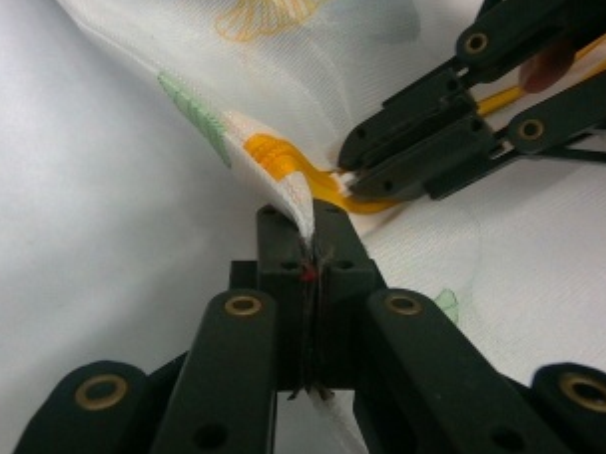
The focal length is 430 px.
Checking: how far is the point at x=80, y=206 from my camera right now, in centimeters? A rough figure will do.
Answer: Approximately 12 centimeters
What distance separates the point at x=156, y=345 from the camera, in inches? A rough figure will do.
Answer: Approximately 4 inches
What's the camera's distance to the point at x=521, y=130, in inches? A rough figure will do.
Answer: Approximately 5 inches
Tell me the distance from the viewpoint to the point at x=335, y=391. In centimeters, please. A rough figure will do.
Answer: Approximately 8 centimeters
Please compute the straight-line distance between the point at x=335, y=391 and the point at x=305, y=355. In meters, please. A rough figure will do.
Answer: Approximately 0.01 meters
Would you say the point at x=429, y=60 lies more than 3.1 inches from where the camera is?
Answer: Yes
